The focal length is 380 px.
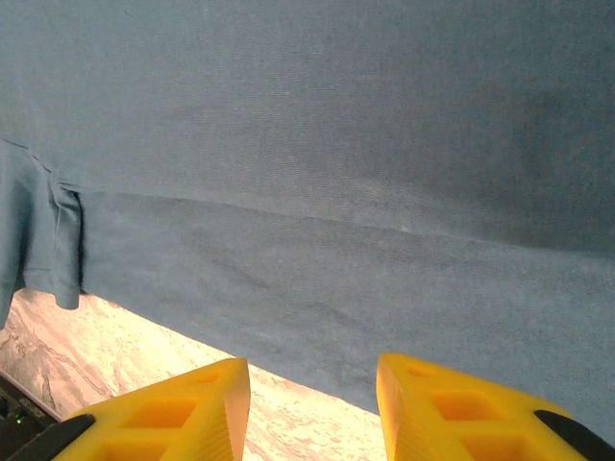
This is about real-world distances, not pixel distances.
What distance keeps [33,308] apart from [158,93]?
276mm

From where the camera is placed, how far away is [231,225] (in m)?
0.193

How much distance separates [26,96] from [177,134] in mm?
157

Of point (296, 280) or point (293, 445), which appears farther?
point (293, 445)

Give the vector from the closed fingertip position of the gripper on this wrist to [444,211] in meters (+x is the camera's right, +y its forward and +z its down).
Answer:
(0.048, 0.043, -0.042)

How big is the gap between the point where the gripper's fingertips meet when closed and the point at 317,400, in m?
0.110

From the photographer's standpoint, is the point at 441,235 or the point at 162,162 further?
the point at 162,162

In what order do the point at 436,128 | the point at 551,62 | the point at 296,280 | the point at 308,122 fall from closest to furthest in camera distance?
1. the point at 551,62
2. the point at 436,128
3. the point at 308,122
4. the point at 296,280

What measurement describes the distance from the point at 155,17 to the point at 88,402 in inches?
12.77

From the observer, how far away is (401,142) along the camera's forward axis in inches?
5.47

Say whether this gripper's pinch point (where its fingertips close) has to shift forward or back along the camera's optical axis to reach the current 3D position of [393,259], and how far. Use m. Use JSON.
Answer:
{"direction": "forward", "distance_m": 0.058}

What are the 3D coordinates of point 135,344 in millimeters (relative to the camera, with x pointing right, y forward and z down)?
(-126, 270, 82)

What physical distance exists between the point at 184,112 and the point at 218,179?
0.039 meters

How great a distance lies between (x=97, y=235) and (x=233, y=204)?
133mm

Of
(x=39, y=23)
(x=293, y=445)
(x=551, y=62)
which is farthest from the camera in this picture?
(x=39, y=23)

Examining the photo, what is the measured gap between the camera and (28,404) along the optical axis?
40.6 cm

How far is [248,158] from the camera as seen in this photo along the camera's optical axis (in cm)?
17.7

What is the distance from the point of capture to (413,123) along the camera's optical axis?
0.443ft

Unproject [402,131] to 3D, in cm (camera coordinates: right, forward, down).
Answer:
(3.4, 13.8, -3.7)

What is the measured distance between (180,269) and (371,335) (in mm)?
121

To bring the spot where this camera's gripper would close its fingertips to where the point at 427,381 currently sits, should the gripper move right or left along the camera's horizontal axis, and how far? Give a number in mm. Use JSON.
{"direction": "right", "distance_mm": 23}

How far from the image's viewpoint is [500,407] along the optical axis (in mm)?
64

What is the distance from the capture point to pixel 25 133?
280 millimetres

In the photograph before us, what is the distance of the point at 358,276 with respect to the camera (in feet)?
0.530

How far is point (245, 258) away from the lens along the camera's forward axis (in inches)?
7.60

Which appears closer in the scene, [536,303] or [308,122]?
[536,303]

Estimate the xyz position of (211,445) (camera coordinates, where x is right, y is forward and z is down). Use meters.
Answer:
(-0.016, 0.063, 0.036)
